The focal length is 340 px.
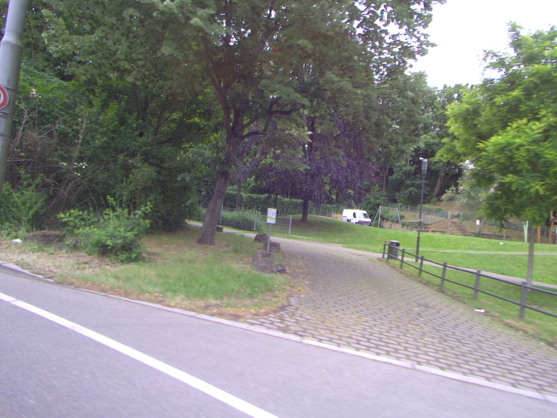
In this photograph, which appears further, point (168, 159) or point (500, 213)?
point (168, 159)

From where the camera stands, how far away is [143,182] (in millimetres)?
11014

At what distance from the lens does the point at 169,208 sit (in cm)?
1302

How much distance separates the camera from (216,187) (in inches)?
454

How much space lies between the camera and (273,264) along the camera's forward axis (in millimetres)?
8205

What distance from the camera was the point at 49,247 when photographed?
24.3ft

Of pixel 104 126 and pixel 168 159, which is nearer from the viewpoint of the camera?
pixel 104 126

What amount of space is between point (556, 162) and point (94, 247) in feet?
33.7

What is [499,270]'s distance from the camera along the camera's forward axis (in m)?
16.8

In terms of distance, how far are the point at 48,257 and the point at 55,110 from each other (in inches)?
258

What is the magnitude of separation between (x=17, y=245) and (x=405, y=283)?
9421 millimetres

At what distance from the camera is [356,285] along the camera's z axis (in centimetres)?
823

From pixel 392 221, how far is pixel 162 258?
46384mm

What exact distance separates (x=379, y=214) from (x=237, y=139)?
44.9 metres

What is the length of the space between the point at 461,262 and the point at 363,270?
31.9ft

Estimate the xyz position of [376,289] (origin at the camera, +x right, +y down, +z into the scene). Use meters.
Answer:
(2.30, 1.83, 7.96)

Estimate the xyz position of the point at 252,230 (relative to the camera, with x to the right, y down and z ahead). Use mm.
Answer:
(-1686, 1383, 22787)

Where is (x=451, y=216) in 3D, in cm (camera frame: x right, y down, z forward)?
(2357, 98, 4592)

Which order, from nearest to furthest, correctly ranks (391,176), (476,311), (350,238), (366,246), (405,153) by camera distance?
(476,311), (405,153), (366,246), (350,238), (391,176)

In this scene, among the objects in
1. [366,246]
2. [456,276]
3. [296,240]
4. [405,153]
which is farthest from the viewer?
[366,246]

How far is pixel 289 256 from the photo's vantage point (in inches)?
487

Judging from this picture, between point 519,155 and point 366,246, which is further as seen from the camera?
point 366,246

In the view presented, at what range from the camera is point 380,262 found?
14.0 m
